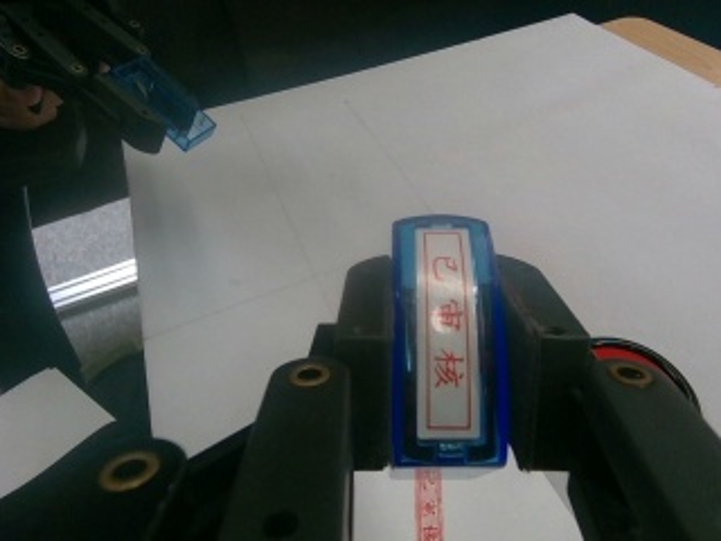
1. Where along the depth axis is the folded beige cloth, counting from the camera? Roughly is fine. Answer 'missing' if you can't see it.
missing
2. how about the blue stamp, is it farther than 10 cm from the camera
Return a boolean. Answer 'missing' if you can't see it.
False
